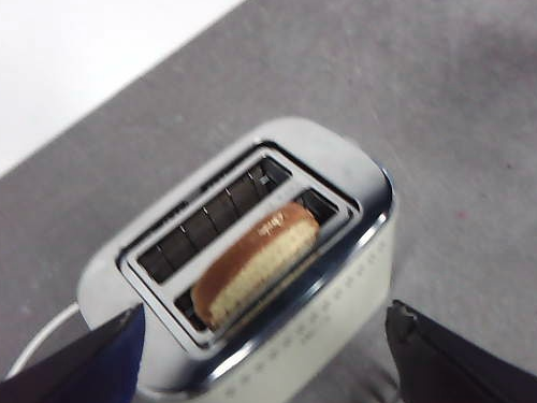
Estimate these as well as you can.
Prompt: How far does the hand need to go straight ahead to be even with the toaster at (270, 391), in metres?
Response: Roughly 0.221 m.

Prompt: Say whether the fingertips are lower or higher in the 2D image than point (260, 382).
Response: Higher.

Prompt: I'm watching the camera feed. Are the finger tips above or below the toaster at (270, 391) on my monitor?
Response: Above.

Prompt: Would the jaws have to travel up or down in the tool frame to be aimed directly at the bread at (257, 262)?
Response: Down.

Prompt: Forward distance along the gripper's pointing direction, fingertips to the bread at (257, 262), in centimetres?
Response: Roughly 17.5 cm.

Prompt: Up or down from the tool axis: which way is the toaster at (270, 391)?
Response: Down.

